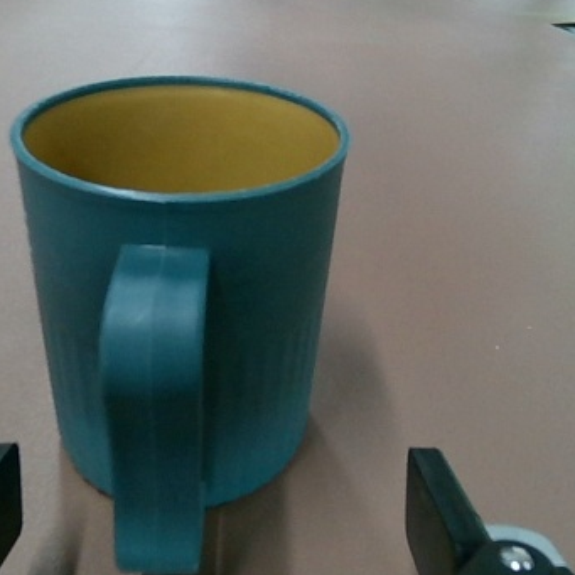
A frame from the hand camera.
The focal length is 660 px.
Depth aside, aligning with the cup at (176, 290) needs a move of 5 millimetres left and 51 millimetres up.
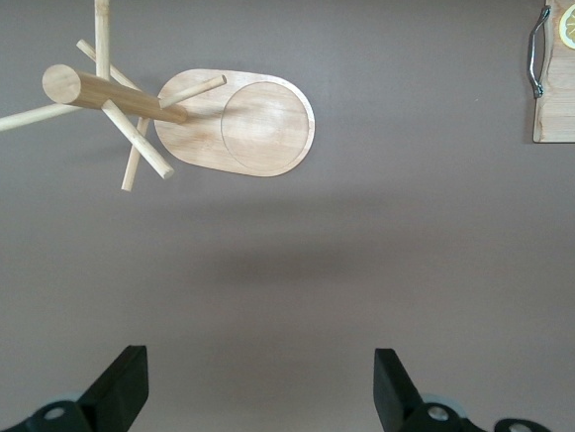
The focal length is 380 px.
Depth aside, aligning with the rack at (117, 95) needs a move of 122 millimetres left and 138 millimetres up.
